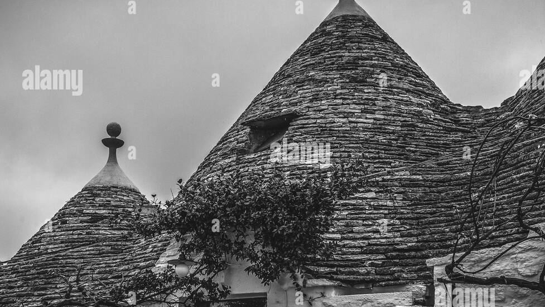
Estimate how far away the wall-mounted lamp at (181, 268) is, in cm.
691.4
